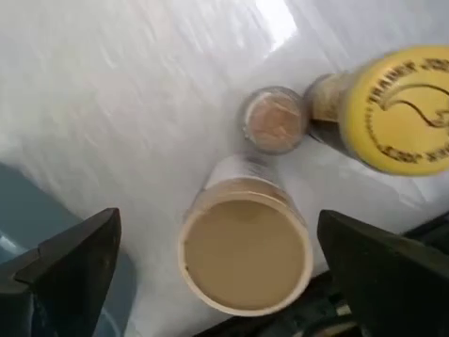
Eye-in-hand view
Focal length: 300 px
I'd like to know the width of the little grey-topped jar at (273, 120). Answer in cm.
3.7 cm
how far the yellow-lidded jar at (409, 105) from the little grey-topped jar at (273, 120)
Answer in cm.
6.9 cm
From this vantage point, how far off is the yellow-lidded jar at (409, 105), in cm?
11.1 cm
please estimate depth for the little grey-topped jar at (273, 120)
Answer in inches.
6.7 in
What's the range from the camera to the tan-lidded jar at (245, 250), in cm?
13.8 cm
